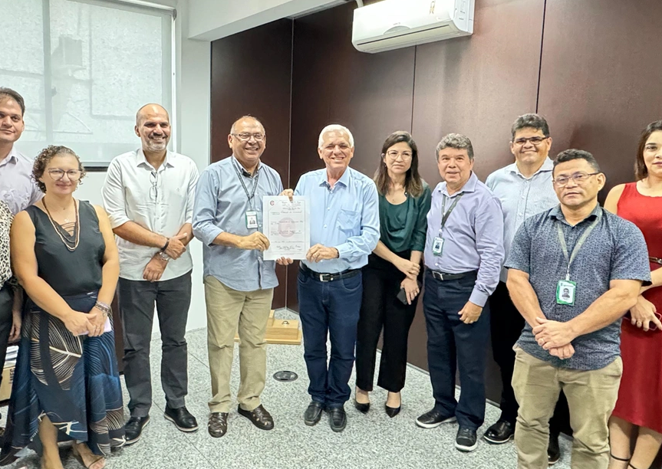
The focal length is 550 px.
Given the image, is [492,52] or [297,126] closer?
[492,52]

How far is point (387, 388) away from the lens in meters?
3.37

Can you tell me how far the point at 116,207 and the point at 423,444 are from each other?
6.84ft

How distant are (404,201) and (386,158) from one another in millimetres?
266

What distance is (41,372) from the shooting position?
233cm

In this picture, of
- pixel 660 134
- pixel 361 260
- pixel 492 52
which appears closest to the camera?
pixel 660 134

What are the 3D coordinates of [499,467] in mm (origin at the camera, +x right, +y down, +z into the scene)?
(853, 1189, 2816)

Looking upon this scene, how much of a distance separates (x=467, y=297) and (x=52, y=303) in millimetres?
2039

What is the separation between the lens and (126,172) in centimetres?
283

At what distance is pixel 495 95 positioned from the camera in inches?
142

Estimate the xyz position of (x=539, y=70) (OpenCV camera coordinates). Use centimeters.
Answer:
(120, -94, 334)

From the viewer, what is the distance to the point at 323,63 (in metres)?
4.87

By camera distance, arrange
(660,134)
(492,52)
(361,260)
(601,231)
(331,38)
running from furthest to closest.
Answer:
1. (331,38)
2. (492,52)
3. (361,260)
4. (660,134)
5. (601,231)

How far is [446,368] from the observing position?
3.18 meters

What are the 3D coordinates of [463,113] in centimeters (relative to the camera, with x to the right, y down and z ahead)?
(88, -80, 380)

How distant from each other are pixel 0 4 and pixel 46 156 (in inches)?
83.1

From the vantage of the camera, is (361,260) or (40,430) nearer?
(40,430)

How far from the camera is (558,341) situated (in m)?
2.13

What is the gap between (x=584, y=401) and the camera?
2.17 meters

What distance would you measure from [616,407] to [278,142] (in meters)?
3.58

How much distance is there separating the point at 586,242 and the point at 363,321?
4.64ft

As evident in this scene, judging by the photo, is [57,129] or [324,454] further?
[57,129]

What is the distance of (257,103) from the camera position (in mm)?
5038
